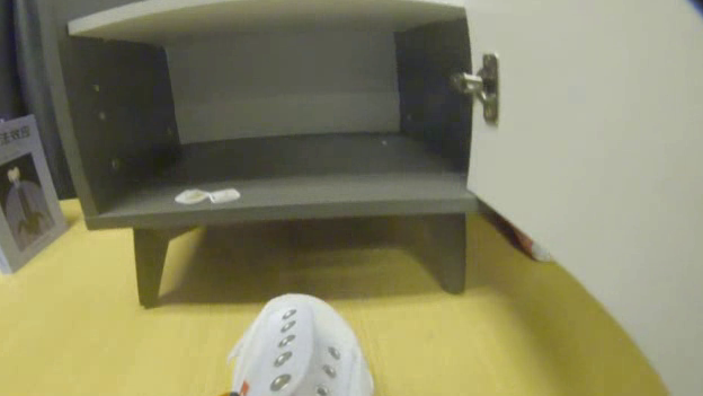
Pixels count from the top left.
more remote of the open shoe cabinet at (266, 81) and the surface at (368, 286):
The open shoe cabinet at (266, 81)
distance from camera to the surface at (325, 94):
52.4 cm
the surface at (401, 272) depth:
38.0 cm
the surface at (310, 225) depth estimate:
48.6 cm
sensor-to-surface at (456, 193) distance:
29.6 cm
